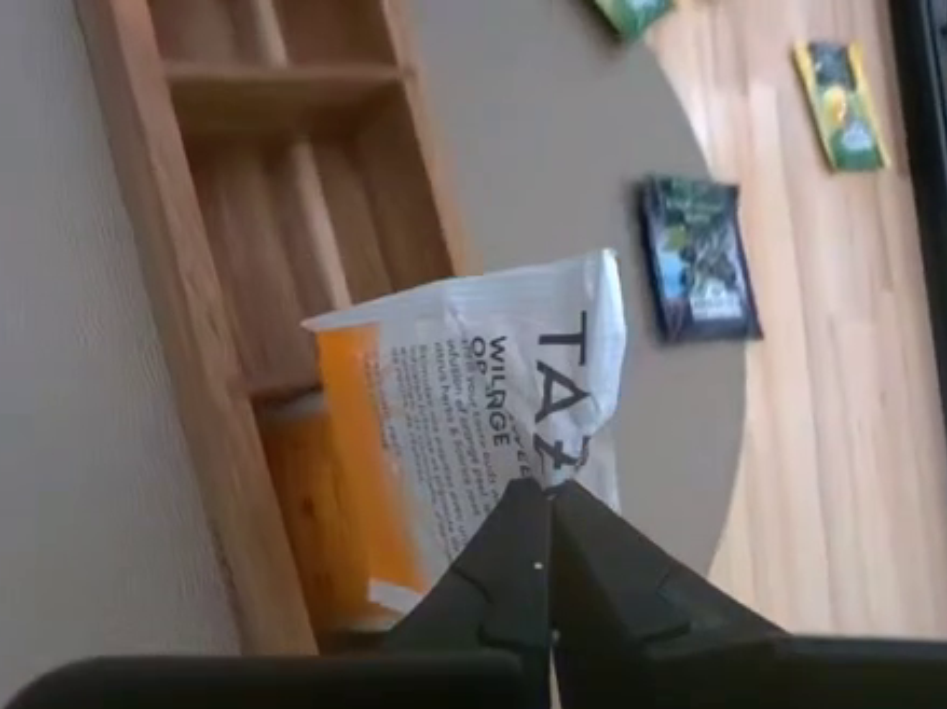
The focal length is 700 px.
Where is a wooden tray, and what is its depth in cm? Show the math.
Location: (259, 95)
Edge pixels: (162, 334), (454, 264)
Apparent size = √((454 − 162)² + (334 − 264)²) = 300 px
True size ≈ 8.0 cm
Distance = focal length × true size / apparent size = 700 × 8.0 / 300 = 18.7 cm
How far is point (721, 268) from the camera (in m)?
0.320
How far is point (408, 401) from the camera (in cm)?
12.4
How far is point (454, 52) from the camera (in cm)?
26.8
